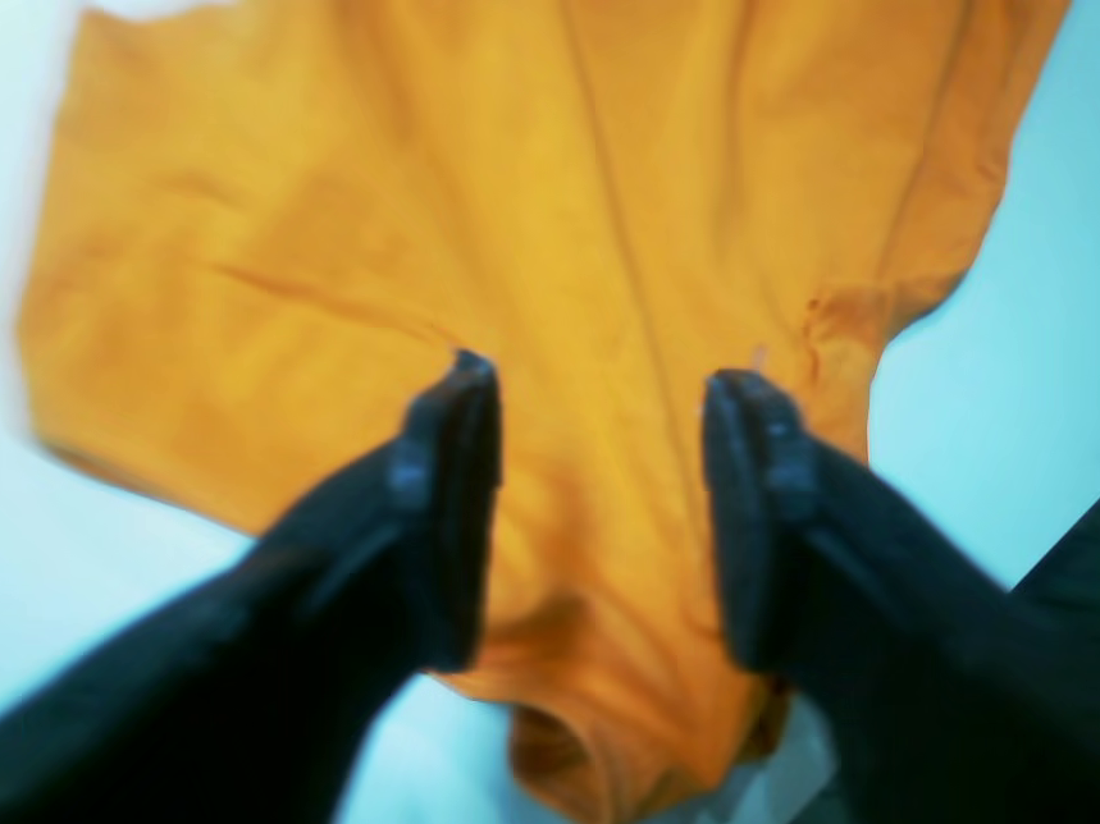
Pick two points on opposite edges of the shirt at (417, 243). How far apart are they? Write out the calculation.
Real span ≈ 31.7 cm
Edges: (64, 96), (867, 432)
Span in the image = √((867 - 64)² + (432 - 96)²) = 870 px
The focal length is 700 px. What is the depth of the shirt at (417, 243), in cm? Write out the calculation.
Depth = focal length · real span / span in the image = 700 · 31.7 / 870 = 25.5 cm
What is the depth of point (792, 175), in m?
0.27
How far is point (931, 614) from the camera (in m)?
0.07
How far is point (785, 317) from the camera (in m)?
0.26
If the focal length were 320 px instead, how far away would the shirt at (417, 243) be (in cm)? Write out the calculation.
Depth = focal length · real span / span in the image = 320 · 31.7 / 870 = 11.7 cm
